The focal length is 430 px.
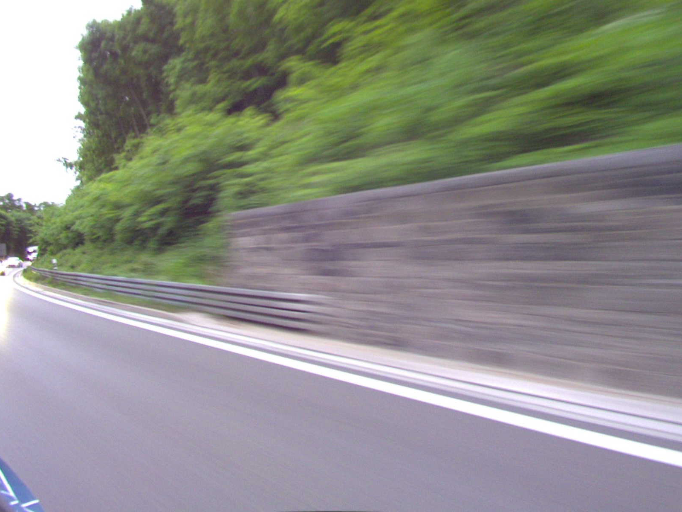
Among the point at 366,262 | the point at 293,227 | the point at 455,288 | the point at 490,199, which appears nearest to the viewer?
the point at 490,199

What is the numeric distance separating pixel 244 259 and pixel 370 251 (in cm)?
386

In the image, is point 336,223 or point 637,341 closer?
point 637,341

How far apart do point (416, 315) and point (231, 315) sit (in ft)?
16.6

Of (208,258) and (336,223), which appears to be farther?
(208,258)

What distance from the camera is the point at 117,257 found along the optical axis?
2300 cm

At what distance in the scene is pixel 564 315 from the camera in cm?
510

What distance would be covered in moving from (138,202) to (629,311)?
20793 mm

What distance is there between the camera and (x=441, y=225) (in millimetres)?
6241

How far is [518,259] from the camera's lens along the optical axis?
5.55 metres

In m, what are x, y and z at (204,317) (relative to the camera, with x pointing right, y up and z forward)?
(-3.39, -1.48, 10.52)

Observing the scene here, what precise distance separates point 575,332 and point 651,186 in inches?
68.5

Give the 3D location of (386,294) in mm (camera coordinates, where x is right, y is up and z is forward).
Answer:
(737, -598, 6919)

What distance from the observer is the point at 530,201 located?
544cm

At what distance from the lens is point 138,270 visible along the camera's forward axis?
1754cm

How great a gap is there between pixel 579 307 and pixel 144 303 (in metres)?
12.2

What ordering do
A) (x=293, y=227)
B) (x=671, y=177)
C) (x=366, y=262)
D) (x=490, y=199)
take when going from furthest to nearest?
1. (x=293, y=227)
2. (x=366, y=262)
3. (x=490, y=199)
4. (x=671, y=177)

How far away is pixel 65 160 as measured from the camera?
68.2m

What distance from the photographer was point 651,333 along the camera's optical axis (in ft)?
14.9

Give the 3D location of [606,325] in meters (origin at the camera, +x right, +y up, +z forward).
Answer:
(2.96, -0.75, 4.82)

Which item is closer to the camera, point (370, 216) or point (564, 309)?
point (564, 309)

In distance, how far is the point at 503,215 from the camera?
5.69 metres

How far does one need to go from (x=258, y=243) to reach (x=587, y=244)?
6458 mm
